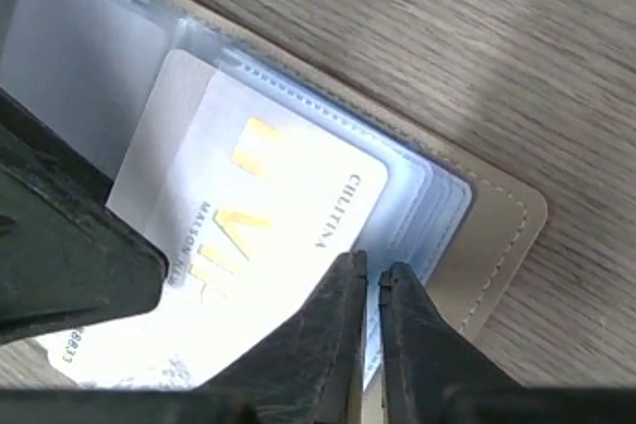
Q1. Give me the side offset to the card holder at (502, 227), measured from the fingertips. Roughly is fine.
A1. right by 3 cm

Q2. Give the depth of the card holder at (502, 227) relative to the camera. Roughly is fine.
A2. 15 cm

